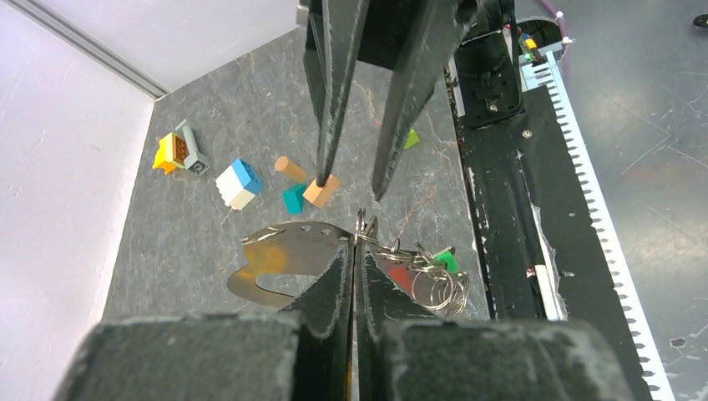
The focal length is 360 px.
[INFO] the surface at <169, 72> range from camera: 874 mm
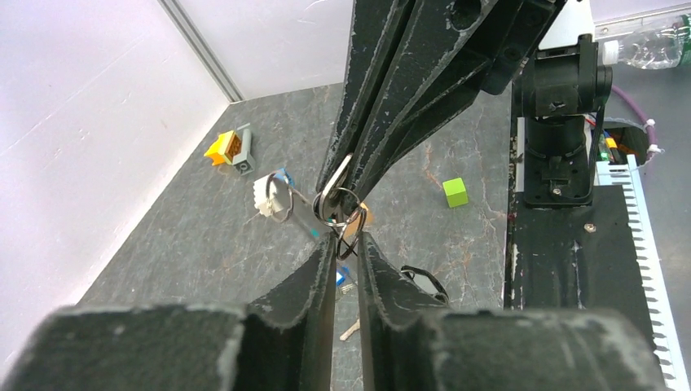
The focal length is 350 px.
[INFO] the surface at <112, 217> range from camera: 709 mm
